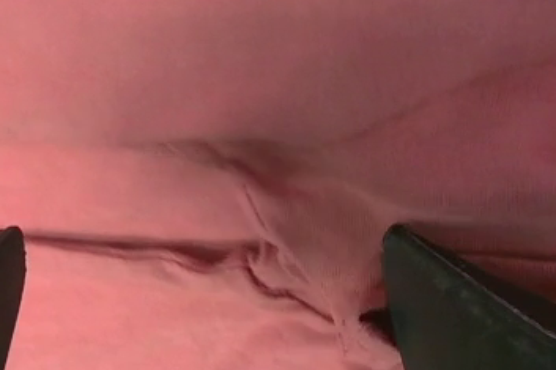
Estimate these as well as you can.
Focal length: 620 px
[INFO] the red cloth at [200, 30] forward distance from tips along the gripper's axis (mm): 32
